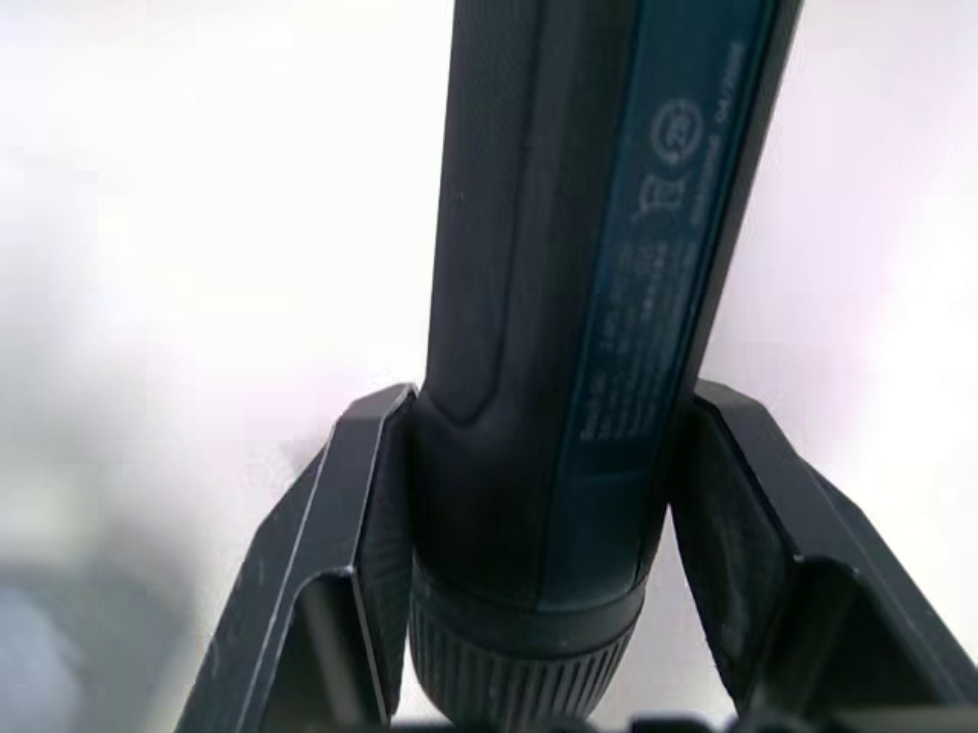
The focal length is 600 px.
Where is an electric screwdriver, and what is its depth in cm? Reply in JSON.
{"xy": [602, 122], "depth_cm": 5.5}
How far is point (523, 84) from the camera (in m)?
0.058
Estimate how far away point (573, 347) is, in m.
0.062
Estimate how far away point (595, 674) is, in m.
0.084
